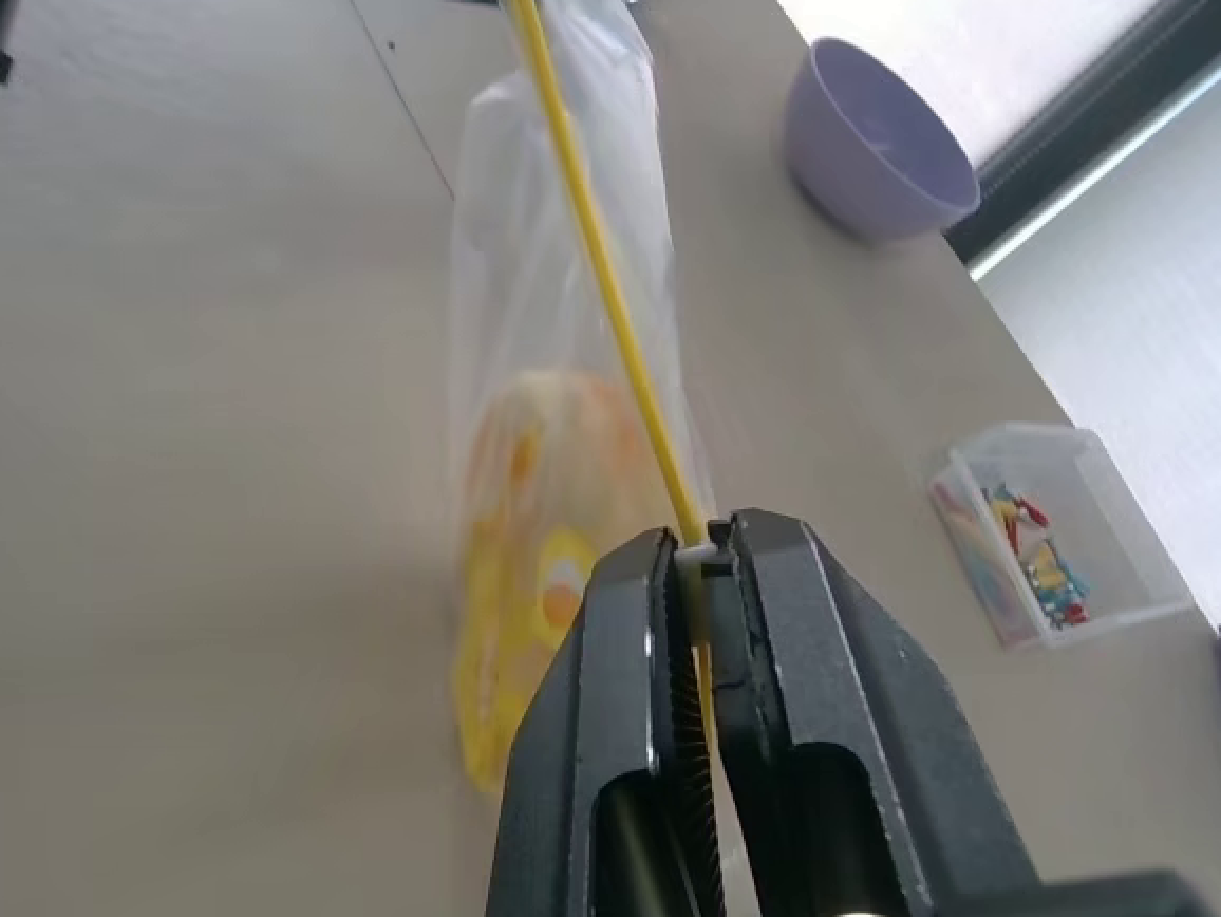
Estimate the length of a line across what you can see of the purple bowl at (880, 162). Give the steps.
Actual size ≈ 12.7 cm
Opposite edges: (796, 78), (945, 227)
Size in the image = √((945 - 796)² + (227 - 78)²) = 211 px
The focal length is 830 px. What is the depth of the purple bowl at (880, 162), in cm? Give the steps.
Depth = focal length · actual size / size in the image = 830 · 12.7 / 211 = 50.0 cm
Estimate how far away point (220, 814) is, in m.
0.166
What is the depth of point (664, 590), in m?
0.082
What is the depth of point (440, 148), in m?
0.325
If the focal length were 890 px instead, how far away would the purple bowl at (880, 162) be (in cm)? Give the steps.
Depth = focal length · actual size / size in the image = 890 · 12.7 / 211 = 53.6 cm
